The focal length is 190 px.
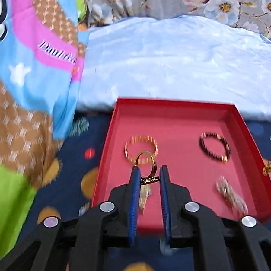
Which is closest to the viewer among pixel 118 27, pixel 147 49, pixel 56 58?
pixel 56 58

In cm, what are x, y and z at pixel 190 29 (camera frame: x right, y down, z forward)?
(28.3, -55.2, 82.9)

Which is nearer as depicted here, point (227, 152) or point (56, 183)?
point (56, 183)

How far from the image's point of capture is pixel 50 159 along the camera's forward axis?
0.304 m

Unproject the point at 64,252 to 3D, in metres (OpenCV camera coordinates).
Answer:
(-0.029, 0.046, 0.059)

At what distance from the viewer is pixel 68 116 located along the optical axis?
1.187ft

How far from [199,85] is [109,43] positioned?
0.402 metres

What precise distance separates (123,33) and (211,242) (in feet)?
2.797

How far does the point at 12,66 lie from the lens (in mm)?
317

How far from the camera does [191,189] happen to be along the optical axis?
0.265 meters

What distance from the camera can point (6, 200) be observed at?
19.7 cm

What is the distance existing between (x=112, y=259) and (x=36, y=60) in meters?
0.427

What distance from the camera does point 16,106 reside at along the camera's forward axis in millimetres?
303

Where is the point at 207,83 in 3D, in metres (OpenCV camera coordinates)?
(0.181, -0.132, 0.431)

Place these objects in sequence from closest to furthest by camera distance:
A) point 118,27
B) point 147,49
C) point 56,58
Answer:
1. point 56,58
2. point 147,49
3. point 118,27

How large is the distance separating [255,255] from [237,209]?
224 millimetres

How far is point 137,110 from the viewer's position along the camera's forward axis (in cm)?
36.9

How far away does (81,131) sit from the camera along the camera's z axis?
36.3cm

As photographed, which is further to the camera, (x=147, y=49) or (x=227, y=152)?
(x=147, y=49)

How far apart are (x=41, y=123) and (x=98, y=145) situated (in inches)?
4.59

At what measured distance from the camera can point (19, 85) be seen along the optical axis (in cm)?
32.2

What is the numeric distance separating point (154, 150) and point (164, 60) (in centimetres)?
32.1
